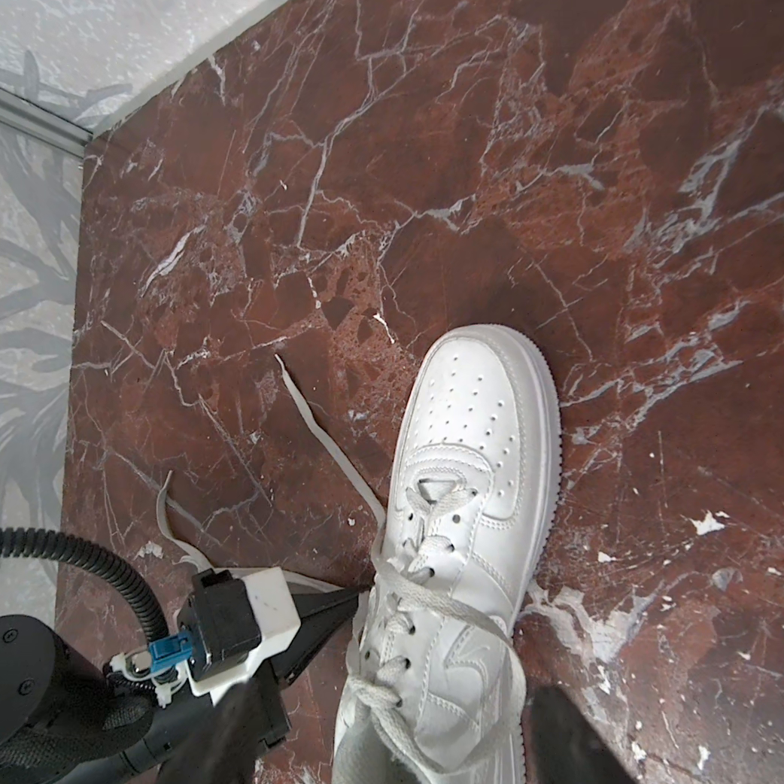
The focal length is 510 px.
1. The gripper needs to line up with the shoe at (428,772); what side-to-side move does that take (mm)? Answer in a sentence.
Measured sideways from the fingers, the position of the shoe at (428,772) is 19 mm to the right.
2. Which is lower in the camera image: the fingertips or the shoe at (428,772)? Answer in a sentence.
In the camera image, the shoe at (428,772) appears lower than the fingertips.
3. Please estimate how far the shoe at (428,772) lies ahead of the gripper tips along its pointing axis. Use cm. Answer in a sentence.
The remaining forward travel before the fingers are even with the shoe at (428,772) is 7 cm.
